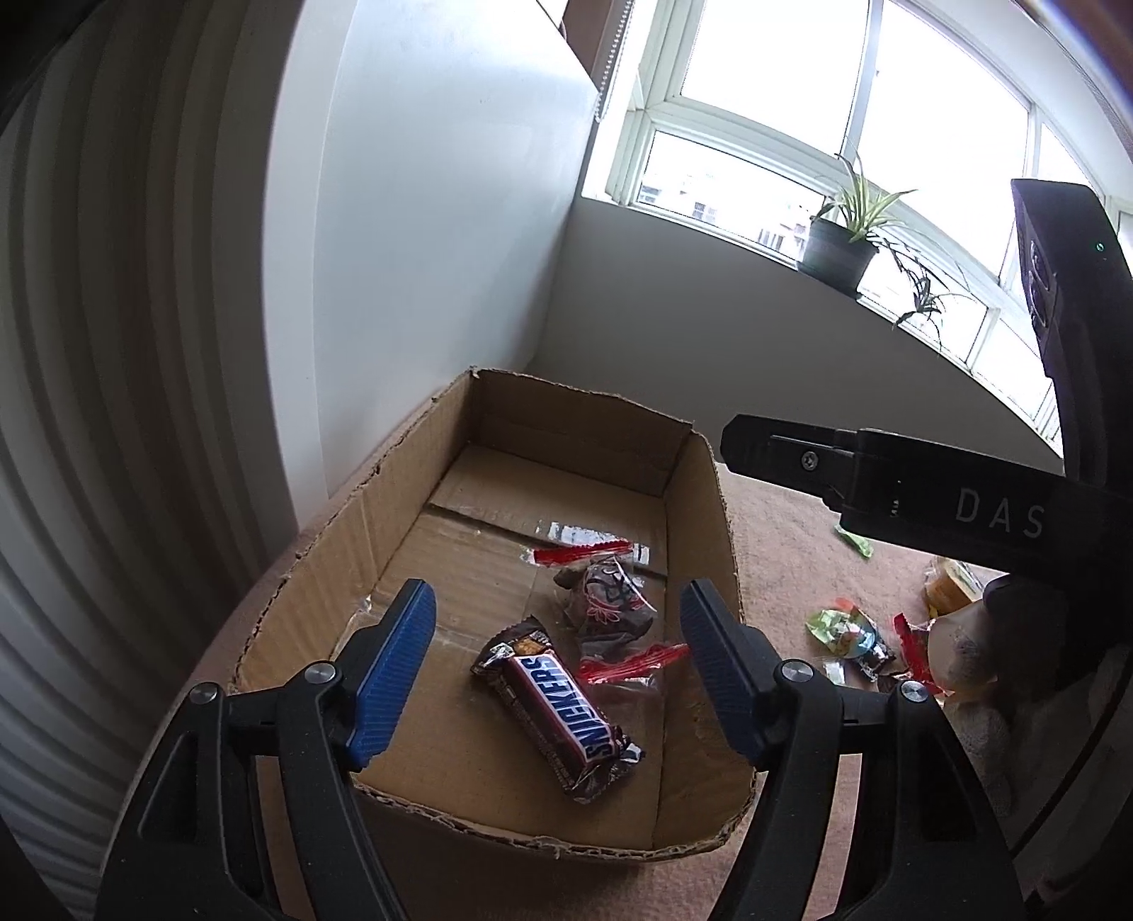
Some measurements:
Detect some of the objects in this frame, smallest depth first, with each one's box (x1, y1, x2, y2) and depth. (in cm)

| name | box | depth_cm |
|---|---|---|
| Snickers bar | [472, 618, 643, 803] | 14.0 |
| clear red snack packet | [533, 540, 687, 690] | 19.4 |
| cardboard box | [232, 371, 753, 861] | 30.5 |
| potted green plant | [798, 157, 913, 298] | 57.8 |

